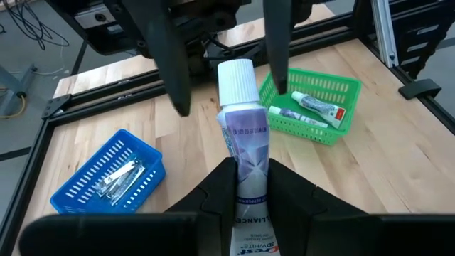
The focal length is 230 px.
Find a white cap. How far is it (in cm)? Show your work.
Location: (234, 77)
Edges: (218, 84), (255, 79)
Apparent span = √((255 − 218)² + (84 − 79)²) = 37 px
Physical span ≈ 1.5 cm
Distance = focal length × physical span ÷ apparent span = 230 × 1.5 ÷ 37 = 9.3 cm
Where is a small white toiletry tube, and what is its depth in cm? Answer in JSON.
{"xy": [242, 131], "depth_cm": 8.8}
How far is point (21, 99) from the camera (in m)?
2.172
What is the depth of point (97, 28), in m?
0.156
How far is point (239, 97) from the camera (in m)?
0.089
